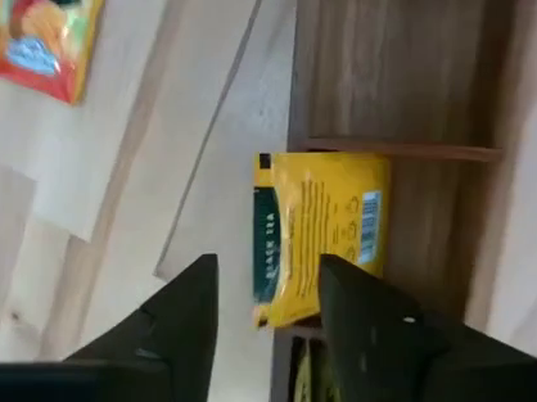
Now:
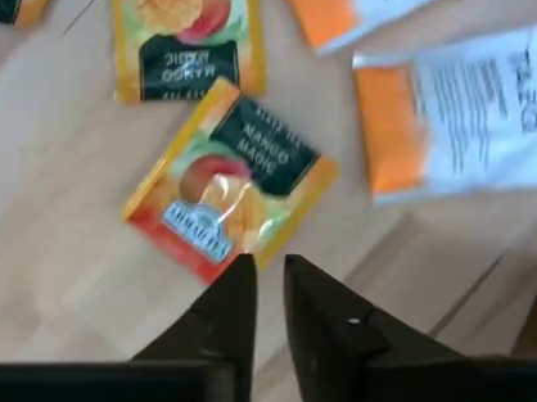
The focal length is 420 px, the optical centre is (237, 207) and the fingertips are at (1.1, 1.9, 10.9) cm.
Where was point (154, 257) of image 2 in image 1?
[18, 92]
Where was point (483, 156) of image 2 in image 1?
out of view
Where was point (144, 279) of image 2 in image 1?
[18, 113]
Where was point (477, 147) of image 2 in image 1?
out of view
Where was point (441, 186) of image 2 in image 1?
out of view
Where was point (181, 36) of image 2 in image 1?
out of view
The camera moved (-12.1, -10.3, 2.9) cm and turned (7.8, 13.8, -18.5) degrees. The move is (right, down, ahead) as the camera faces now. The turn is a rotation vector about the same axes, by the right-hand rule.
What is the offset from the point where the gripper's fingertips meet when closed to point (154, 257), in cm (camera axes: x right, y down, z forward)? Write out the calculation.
In image 1: (18, 92)
Lens distortion: small
Without the rotation = (18, 92) rotated by (-7.8, -13.8, 18.5) degrees = (-69, 50)
Parallax in x = -69 - 154 = -223 px
Pixels from centre = -69 - 237 = -306 px
Depth = (focal length * move right - pixels from centre * move ahead) / parallax = (420 * (-12.1) - (-306) * 2.9) / (-223) = (-5082 - (-887.4)) / (-223) = -4194.6 / (-223) = 18.8 cm
Right of the camera = (x - centre x) * depth / focal length = (154 - 237) * 18.8 / 420 = -3.7 cm
Down from the camera = (y - centre y) * depth / focal length = (257 - 207) * 18.8 / 420 = 2.2 cm
From the fingertips = (right, down, depth) - fingertips = (-3.7, 2.2, 18.8) - (1.1, 1.9, 10.9) = (-4.8, 0.3, 7.9) cm
Between the fingers? no
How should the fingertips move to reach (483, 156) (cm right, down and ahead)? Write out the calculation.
In image 1: out of view, so can't triangulate
Depth by eye ~ 17.4 cm
Right of the camera = (x - centre x) * depth / focal length = (483 - 237) * 17.4 / 420 = 10.2 cm
Down from the camera = (y - centre y) * depth / focal length = (156 - 207) * 17.4 / 420 = -2.1 cm
From the fingertips = (right, down, depth) - fingertips = (10.2, -2.1, 17.4) - (1.1, 1.9, 10.9) = (9.1, -4.0, 6.5) cm
Between the fingers? no
